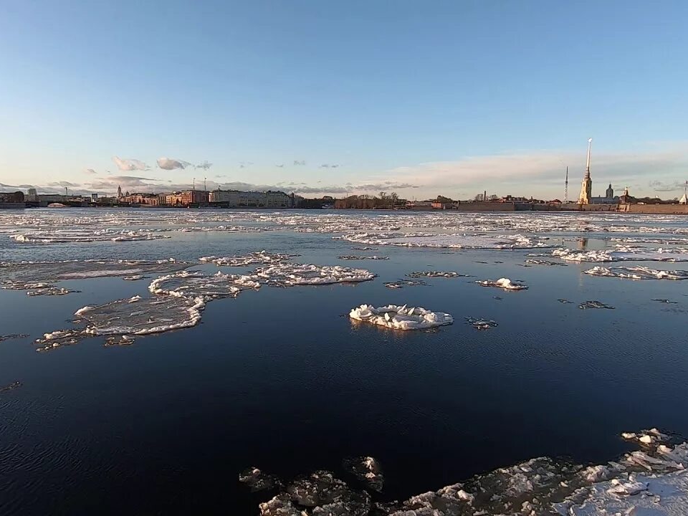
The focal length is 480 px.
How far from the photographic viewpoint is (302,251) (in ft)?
58.3

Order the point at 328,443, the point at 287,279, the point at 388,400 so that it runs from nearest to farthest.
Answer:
the point at 328,443 < the point at 388,400 < the point at 287,279

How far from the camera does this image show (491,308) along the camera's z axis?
332 inches

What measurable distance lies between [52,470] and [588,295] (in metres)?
9.41

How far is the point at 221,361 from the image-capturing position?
5545 mm

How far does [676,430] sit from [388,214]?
76419 mm

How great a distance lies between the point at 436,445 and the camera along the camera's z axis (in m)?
3.82

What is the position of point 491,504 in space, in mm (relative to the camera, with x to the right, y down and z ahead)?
(943, 1587, 3123)

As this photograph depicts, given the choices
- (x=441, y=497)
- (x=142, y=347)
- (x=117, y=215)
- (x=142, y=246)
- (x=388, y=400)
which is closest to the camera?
(x=441, y=497)

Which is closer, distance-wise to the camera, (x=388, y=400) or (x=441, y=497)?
(x=441, y=497)

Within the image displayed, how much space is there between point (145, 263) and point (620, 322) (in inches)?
465

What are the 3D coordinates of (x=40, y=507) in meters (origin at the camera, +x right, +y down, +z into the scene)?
(-1.91, 1.56, 2.96)

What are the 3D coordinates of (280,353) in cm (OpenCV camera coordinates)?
(-78, 117, 586)

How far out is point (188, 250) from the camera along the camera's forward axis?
1800 cm

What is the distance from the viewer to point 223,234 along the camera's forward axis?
27.2 meters

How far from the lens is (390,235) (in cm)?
2756

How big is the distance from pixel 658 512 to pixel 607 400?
1.78 m

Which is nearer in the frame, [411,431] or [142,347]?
[411,431]

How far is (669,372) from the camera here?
5483mm

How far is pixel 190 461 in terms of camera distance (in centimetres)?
349

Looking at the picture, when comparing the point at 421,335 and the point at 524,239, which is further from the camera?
the point at 524,239

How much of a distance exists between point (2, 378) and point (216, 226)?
33.2m

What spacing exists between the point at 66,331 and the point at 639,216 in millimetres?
89195
